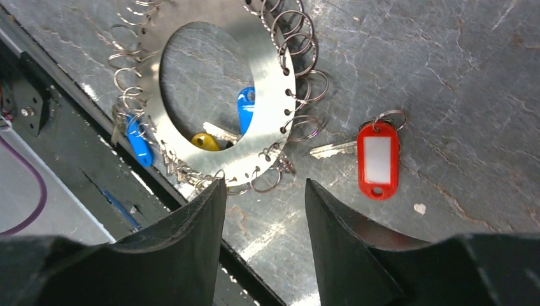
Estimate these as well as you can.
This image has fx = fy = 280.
Is it untrue that the blue-tagged key near 139,145 is not left of the red-tagged key near 377,140? Yes
If the picture were rotated 90 degrees to the left, would the red-tagged key near 377,140 sit above or below the yellow key near 203,140? Above
If the blue-tagged key near 139,145 is the target, is a rightward correction in the camera view the wrong move? Yes
If the camera may only move in a straight line, which of the red-tagged key near 377,140 or the blue-tagged key near 139,145 is the longer trip to bump? The blue-tagged key
